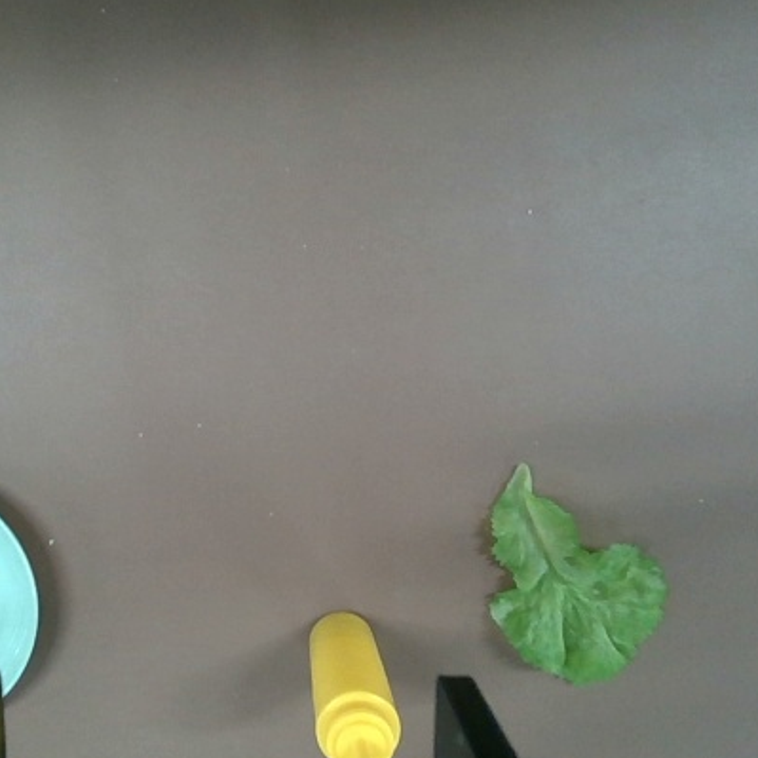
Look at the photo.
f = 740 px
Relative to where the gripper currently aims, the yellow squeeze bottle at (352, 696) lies 5.7 cm right and 12.3 cm down.
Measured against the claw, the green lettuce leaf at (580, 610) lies right.
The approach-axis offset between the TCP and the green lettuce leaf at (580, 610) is 35.6 cm.
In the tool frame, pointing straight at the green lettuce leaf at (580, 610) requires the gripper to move down.
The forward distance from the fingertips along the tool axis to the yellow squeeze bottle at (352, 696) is 24.0 cm.
